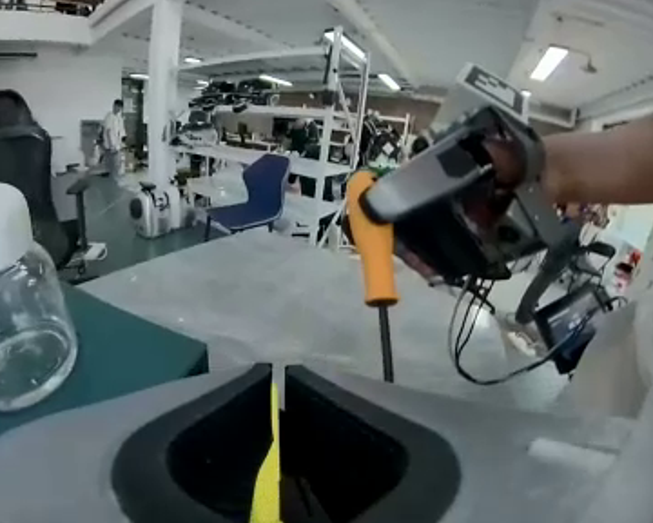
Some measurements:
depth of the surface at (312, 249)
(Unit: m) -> Somewhere near 0.680 meters.
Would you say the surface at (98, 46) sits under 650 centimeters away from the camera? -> Yes.
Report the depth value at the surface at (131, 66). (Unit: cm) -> I'd say 396.2 centimeters.
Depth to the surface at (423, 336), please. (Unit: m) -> I'd say 0.446 meters.
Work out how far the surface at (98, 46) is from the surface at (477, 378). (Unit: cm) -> 651.0 centimeters or so.
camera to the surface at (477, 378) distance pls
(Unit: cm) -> Roughly 37.4 centimeters.
